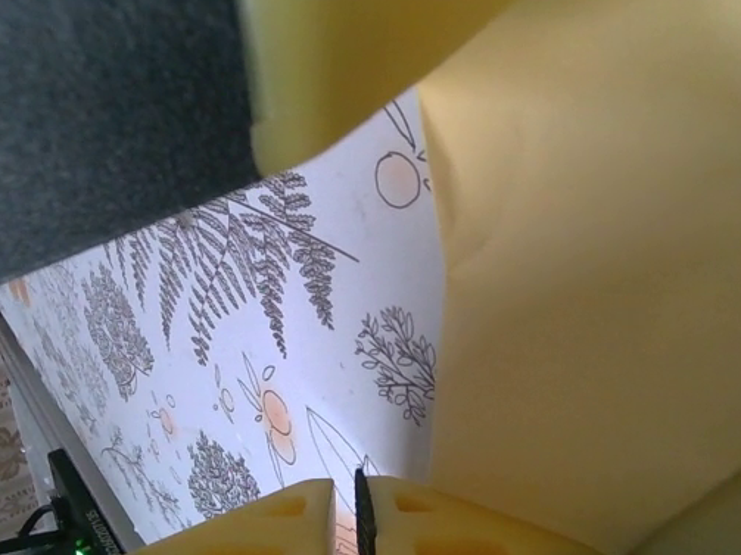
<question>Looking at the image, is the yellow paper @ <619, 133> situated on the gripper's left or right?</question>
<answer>right</answer>
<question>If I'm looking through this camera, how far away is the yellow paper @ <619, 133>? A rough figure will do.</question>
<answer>0.05 meters</answer>
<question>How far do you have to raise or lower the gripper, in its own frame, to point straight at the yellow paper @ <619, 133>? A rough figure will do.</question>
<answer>0.06 meters up</answer>
